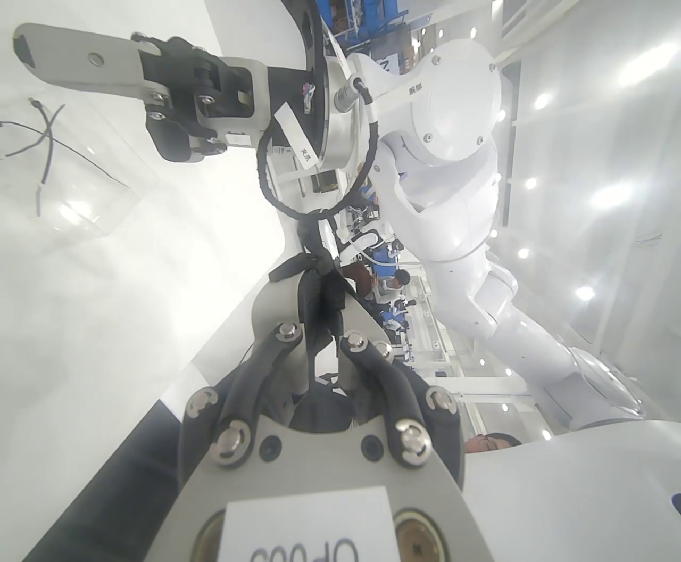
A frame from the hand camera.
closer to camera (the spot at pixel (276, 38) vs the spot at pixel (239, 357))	the spot at pixel (239, 357)
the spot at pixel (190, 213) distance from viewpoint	0.4 m
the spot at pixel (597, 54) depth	3.2 m
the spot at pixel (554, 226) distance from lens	4.1 m
